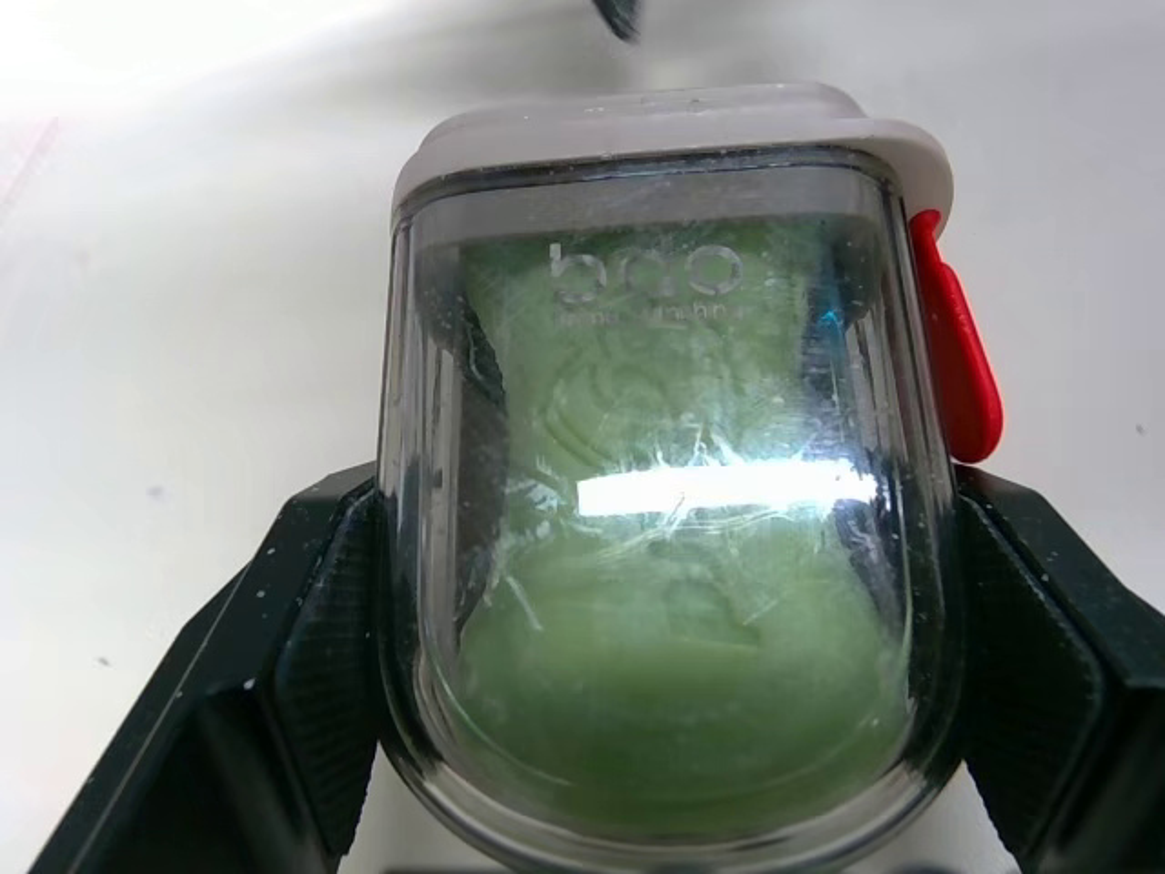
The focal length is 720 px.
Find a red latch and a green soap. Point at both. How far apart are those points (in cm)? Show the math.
Red latch: pixel (965, 383), depth ≈ 8.4 cm
Green soap: pixel (678, 669), depth ≈ 6.7 cm
Gap across the image ≈ 4.6 cm
Depth gap = 8.4 - 6.7 = 1.7 cm
Distance = √(gap across the image² + depth gap²) = √(4.6² + 1.7²) = 4.9 cm
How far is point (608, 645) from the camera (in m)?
0.068
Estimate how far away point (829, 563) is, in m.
0.069
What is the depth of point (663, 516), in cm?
7.2
